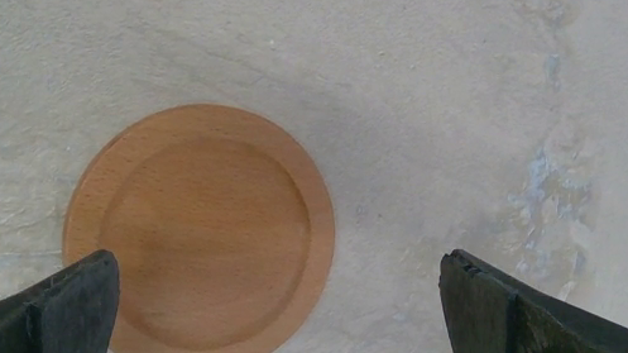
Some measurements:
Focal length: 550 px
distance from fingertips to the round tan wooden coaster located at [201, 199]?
It measures 4.3 cm.

